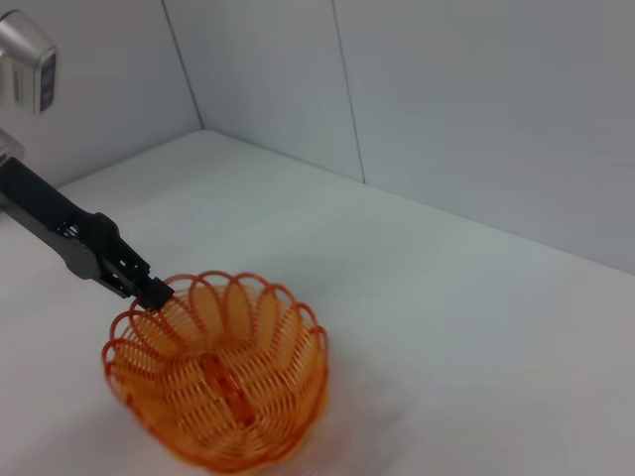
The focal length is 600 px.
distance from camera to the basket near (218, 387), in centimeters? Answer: 41.3 cm
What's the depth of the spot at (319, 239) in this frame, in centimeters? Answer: 58.5 cm
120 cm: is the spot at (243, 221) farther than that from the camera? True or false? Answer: false
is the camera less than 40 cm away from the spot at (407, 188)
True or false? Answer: false
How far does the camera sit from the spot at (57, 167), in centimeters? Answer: 83.4 cm
